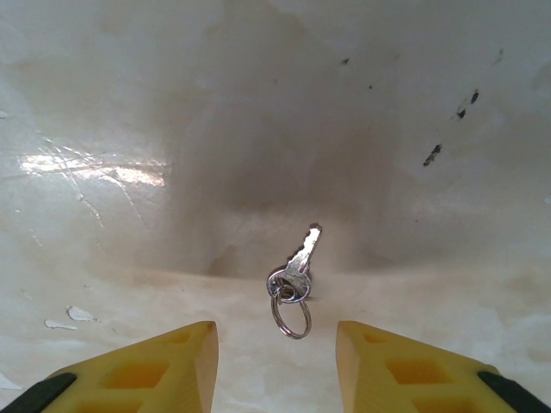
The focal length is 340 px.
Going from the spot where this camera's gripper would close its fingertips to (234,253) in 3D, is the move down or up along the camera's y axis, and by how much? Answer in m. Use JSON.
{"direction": "up", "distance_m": 0.022}

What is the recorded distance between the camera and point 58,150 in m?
0.083

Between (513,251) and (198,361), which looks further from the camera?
(513,251)

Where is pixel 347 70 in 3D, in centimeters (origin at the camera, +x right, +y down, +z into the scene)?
(1.6, -3.1, 7.6)

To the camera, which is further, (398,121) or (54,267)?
(54,267)

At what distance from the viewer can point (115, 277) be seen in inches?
4.17

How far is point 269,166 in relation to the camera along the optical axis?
0.087 meters

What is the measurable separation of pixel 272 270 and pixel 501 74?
7.8cm

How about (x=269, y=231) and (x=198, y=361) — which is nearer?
(x=198, y=361)

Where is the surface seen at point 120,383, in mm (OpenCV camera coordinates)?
(-31, 35, 67)

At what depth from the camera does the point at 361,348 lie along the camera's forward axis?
0.241ft

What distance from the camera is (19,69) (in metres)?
0.073

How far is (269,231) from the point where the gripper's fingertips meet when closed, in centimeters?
3.0

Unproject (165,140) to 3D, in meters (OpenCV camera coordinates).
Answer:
(-0.027, -0.017, 0.083)

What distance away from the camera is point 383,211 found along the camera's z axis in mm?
96

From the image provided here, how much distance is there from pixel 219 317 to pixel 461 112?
95mm

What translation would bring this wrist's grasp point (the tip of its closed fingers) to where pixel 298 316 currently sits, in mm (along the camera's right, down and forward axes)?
(7, 1, 24)

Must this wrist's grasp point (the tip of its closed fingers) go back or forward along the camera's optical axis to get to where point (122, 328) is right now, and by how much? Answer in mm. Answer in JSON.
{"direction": "forward", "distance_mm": 25}

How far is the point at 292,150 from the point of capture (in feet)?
0.280

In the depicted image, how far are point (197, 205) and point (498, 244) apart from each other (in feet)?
0.300

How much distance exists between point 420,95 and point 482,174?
0.030 meters

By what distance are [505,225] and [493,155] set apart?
0.083ft

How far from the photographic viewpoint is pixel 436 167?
89 millimetres

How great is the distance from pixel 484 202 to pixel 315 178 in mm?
49

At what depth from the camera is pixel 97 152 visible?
0.084 metres
